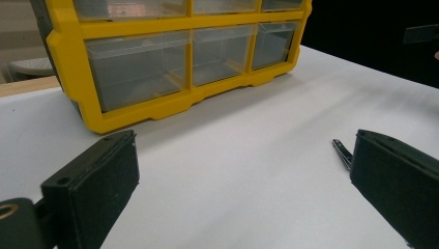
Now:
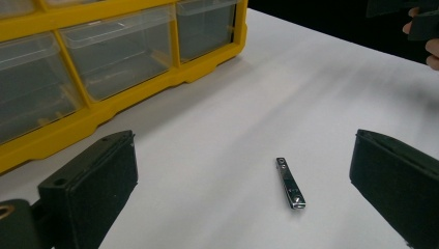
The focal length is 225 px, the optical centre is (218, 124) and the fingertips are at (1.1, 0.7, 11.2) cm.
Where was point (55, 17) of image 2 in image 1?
[194, 20]
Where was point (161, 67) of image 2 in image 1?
[234, 71]
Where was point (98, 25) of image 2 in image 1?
[212, 30]
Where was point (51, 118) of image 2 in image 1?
[161, 93]
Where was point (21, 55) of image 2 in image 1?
[170, 41]
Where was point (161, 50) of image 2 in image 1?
[234, 59]
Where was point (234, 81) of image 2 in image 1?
[289, 89]
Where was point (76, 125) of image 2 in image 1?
[179, 99]
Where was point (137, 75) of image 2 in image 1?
[216, 74]
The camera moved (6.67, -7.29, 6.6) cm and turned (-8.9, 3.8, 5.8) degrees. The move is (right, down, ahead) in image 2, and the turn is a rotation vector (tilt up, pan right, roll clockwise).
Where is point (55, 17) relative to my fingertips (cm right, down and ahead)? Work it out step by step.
Match in image 1: (194, 20)
Lens distortion: small
With the camera's turn undone = (194, 20) rotated by (8.9, -3.8, -5.8) degrees = (162, -23)
Shift in x = 162 - 55 = 107 px
Pixels from centre = 162 - 218 = -56 px
Depth = (focal length * move right - pixels from centre * move ahead) / shift = (225 * 6.67 - (-56) * 6.6) / 107 = (1500.75 - (-369.6)) / 107 = 1870.35 / 107 = 17.5 cm
Right of the camera = (x - centre x) * depth / focal length = (55 - 218) * 17.5 / 225 = -12.7 cm
Down from the camera = (y - centre y) * depth / focal length = (17 - 124) * 17.5 / 225 = -8.3 cm
From the fingertips = (right, down, depth) - fingertips = (-12.7, -8.3, 17.5) - (1.1, 0.7, 11.2) = (-13.8, -9.0, 6.3) cm
Would the fingertips close on that exact spot? no
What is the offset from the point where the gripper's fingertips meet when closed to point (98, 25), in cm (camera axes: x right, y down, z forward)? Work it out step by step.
Match in image 1: (212, 30)
Lens distortion: small
With the camera's turn undone = (212, 30) rotated by (8.9, -3.8, -5.8) degrees = (184, -13)
Shift in x = 184 - 98 = 86 px
Pixels from centre = 184 - 218 = -34 px
Depth = (focal length * move right - pixels from centre * move ahead) / shift = (225 * 6.67 - (-34) * 6.6) / 86 = (1500.75 - (-224.4)) / 86 = 1725.15 / 86 = 20.1 cm
Right of the camera: about -10.9 cm
Down from the camera: about -8.9 cm
From the fingertips = (right, down, depth) - fingertips = (-10.9, -8.9, 20.1) - (1.1, 0.7, 11.2) = (-12.0, -9.6, 8.9) cm
Would the fingertips close on that exact spot? no
